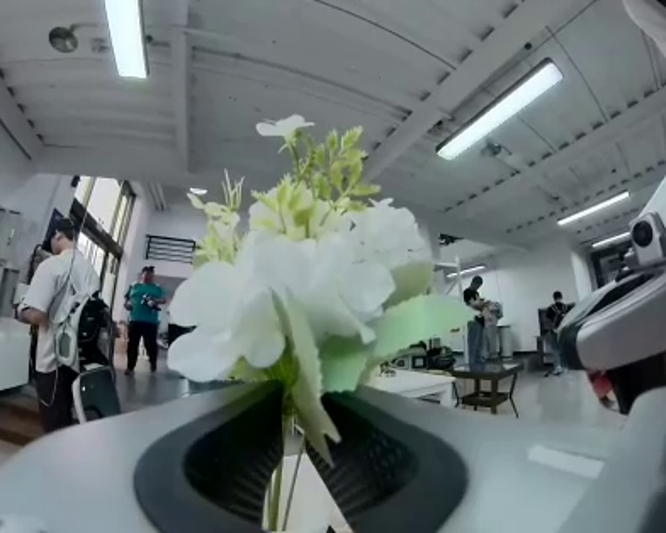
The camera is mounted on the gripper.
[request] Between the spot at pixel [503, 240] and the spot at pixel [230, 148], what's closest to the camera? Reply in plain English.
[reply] Between the spot at pixel [503, 240] and the spot at pixel [230, 148], the one more in the foreground is the spot at pixel [230, 148].
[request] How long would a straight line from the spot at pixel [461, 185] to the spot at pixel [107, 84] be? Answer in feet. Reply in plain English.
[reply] The distance from the spot at pixel [461, 185] to the spot at pixel [107, 84] is 13.4 feet.
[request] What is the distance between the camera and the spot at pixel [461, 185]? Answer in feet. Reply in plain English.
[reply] The photo places the spot at pixel [461, 185] at a depth of 10.9 feet.
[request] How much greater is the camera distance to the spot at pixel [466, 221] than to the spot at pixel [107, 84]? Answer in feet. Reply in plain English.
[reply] With the spot at pixel [107, 84] set to zero depth, the spot at pixel [466, 221] sits at 10.0 feet.
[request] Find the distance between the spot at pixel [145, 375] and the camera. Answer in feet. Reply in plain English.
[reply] Along the camera's viewing axis, the spot at pixel [145, 375] is 10.2 feet out.
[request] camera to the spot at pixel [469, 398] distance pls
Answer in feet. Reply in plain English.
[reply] The spot at pixel [469, 398] has a depth from the camera of 8.5 feet.
